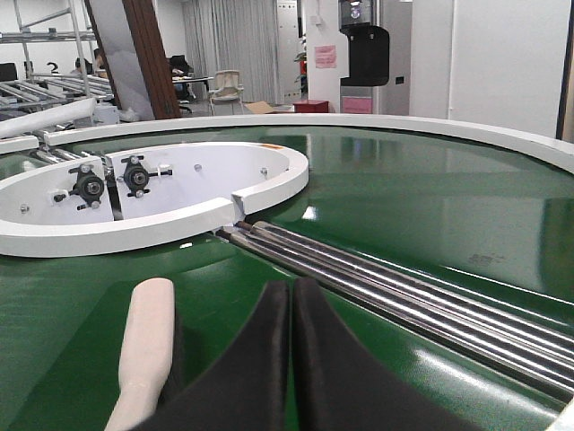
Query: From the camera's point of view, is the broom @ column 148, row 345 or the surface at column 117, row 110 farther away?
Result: The surface at column 117, row 110 is farther.
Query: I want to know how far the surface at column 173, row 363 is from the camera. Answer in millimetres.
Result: About 320 millimetres.
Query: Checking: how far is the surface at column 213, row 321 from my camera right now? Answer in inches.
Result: I'd estimate 17.8 inches.
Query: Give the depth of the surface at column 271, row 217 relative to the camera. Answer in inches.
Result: Roughly 28.8 inches from the viewpoint.
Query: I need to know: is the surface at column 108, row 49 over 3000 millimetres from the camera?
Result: Nope
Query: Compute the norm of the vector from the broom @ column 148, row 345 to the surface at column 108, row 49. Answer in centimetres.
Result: Somewhere around 230.1 centimetres.
